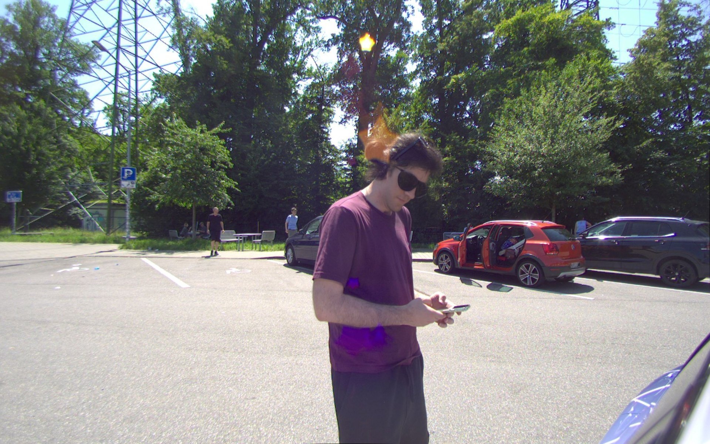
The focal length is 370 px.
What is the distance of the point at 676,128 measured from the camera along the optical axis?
21533 mm

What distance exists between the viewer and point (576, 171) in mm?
17382

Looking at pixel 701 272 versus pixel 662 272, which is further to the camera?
pixel 662 272

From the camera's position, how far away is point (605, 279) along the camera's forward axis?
9.24 meters

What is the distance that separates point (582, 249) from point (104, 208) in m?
38.0

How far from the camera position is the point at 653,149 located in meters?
20.0

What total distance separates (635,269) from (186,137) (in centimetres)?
1818

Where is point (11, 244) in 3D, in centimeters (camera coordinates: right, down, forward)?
(-1695, 128, 1838)

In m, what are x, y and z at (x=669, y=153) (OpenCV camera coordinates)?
(16.13, -3.11, 18.56)

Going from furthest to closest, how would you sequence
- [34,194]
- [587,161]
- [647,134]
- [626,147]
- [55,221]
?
[55,221] → [34,194] → [647,134] → [626,147] → [587,161]

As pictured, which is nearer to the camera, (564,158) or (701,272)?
(701,272)

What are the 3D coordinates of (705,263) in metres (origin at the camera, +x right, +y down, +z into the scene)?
(7.80, 0.97, 8.06)

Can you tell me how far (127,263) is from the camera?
11.8 m

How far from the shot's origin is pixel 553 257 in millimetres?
7995

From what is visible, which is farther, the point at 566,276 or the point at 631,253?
the point at 631,253

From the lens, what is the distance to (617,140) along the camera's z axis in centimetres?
2133

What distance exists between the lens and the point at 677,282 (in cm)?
842

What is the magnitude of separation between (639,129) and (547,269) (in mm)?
20528

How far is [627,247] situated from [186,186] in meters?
17.1

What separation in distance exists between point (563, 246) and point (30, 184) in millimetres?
33694

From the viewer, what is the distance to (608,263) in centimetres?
949

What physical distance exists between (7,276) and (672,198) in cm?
2826

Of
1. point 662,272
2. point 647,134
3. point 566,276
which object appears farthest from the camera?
point 647,134
